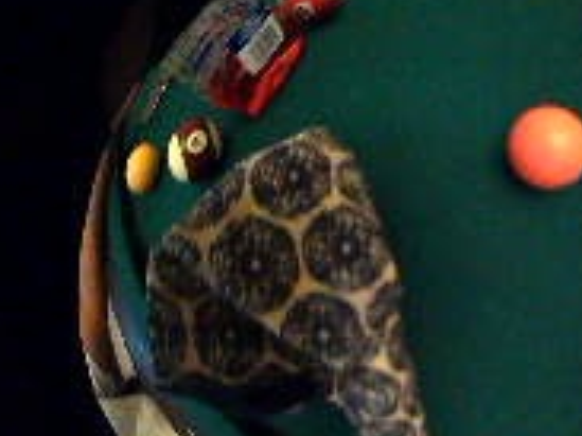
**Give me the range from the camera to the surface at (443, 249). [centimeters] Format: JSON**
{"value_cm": 14.4}

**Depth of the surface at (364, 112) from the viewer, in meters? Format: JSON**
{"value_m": 0.198}

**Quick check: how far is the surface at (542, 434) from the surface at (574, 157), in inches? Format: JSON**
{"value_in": 9.1}

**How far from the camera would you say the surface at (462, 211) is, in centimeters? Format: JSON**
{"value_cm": 14.0}

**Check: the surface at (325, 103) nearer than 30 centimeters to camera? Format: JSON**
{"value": true}

